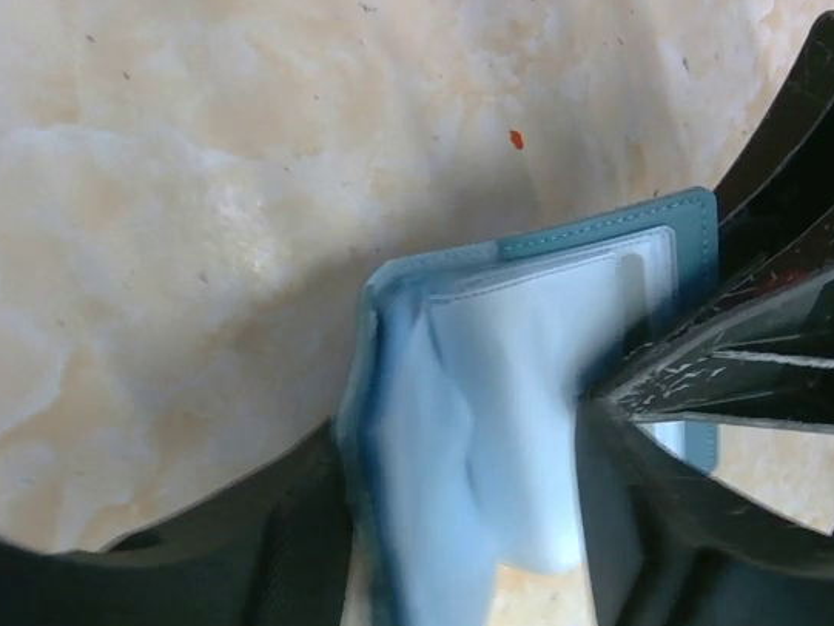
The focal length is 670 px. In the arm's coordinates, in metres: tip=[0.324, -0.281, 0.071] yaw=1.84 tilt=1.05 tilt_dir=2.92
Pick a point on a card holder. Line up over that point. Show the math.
Card holder: pixel (501, 319)
Where the gripper would land: (426, 406)
Error right in the image: about 0.018 m
Error up in the image: about 0.022 m
Image right, in the arm's axes = (cos(yaw), sin(yaw)) = (cos(1.84), sin(1.84)) = (-0.266, 0.964)
Image up, in the arm's axes = (-sin(yaw), cos(yaw)) = (-0.964, -0.266)
Move = error right * image right + error up * image up = 0.018 * (-0.266, 0.964) + 0.022 * (-0.964, -0.266) = (-0.026, 0.011) m
New position = tip + move = (0.324, -0.281) + (-0.026, 0.011) = (0.298, -0.270) m
Distance to move = sqrt((-0.026)^2 + 0.011^2) = 0.028 m
Lined up before the move (within 0.02 m)? 0.028 >= 0.02, so no
